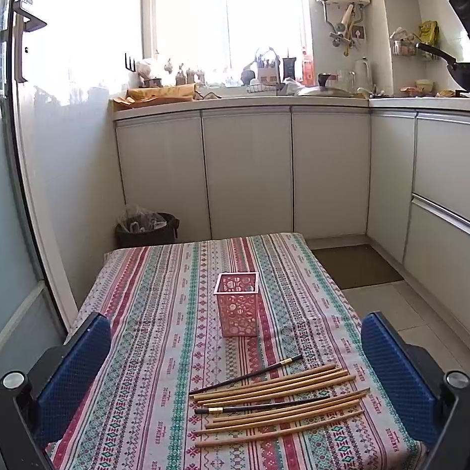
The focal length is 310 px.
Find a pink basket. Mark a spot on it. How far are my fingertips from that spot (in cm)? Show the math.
Where the fingertips would meet: pixel (237, 310), depth ≈ 13.1 cm
Pink basket: pixel (233, 313), depth ≈ 53.8 cm
Ahead = object depth − fingertip depth = 53.8 − 13.1 = 40.7 cm
Right of the fingertips ≈ -0.8 cm
Down from the fingertips ≈ 11.3 cm
Straight-line distance = √(ahead² + right² + down²) = √(40.7² + (-0.8)² + 11.3²) = 42.2 cm
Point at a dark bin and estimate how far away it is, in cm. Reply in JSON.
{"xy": [163, 236], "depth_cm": 122.4}
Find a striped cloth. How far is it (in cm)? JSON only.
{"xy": [127, 457], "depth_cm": 30.9}
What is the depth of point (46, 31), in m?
0.616
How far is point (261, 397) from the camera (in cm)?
41.5
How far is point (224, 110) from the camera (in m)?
1.294
